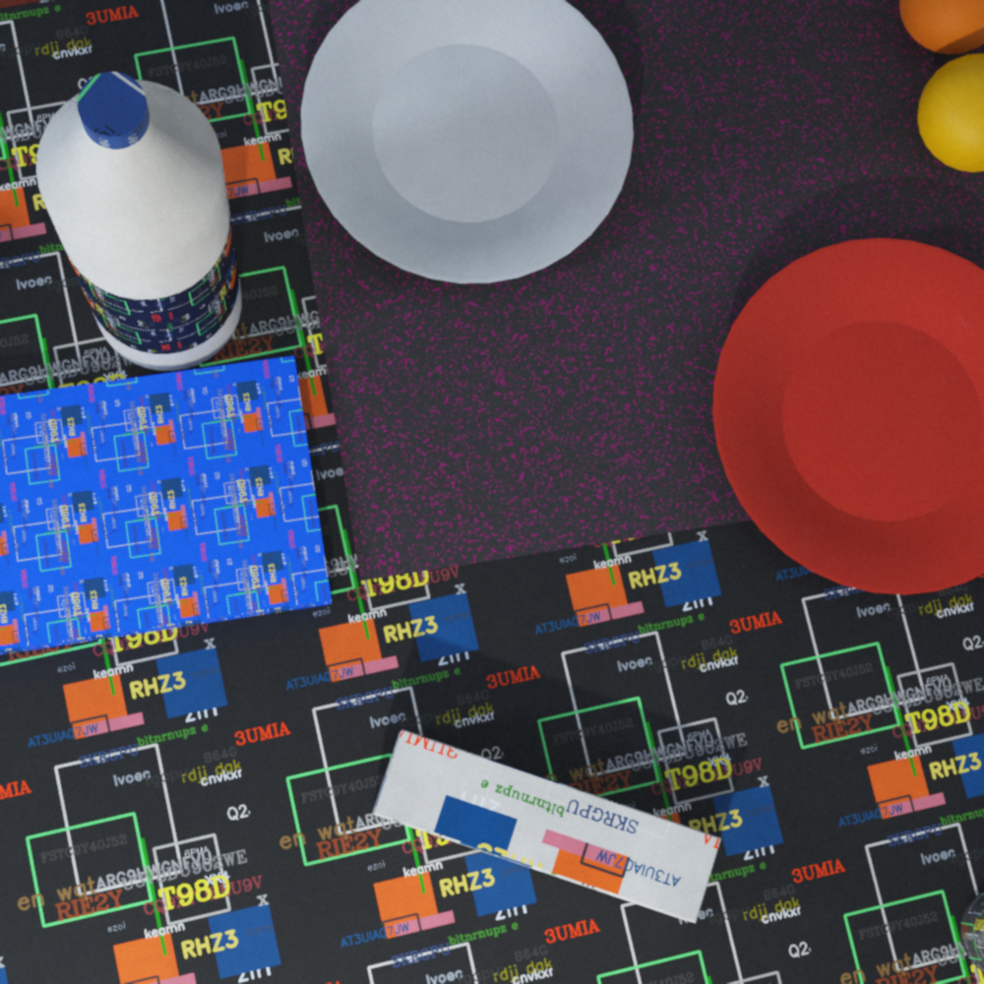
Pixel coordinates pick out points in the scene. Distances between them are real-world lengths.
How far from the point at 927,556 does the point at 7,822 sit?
0.561 metres

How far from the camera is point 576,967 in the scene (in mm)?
1074

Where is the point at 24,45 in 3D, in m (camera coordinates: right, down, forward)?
(-0.286, -0.273, 1.140)

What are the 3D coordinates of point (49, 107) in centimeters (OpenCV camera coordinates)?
(-26.9, -23.4, 113.5)

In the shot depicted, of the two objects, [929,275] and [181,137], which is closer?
[181,137]

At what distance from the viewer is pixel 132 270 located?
91.1cm

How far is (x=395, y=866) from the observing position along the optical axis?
107.5 cm

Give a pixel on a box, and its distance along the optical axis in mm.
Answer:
(547,826), 1047 mm

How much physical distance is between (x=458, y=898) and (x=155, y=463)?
0.307 metres

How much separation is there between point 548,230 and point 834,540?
0.255 m

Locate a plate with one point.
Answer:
(466,133)

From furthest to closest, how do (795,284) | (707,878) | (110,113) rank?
1. (795,284)
2. (707,878)
3. (110,113)

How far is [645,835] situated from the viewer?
105.1 cm

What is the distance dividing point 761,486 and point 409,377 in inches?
8.71

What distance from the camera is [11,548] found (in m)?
1.072

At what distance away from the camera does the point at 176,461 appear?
1089 millimetres

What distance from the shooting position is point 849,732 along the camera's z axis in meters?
1.113

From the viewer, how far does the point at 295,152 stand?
1.143 meters

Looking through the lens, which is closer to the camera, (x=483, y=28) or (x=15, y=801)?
(x=15, y=801)
